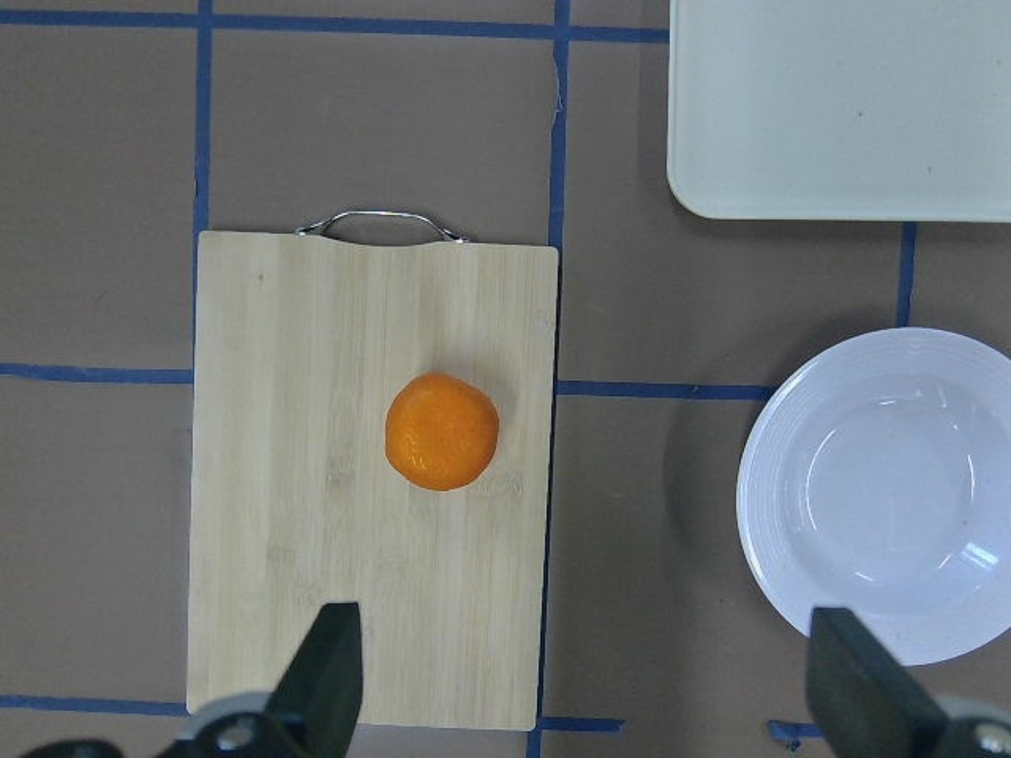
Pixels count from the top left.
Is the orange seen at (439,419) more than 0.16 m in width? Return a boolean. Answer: false
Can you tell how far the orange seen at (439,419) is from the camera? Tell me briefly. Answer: 0.434 m.
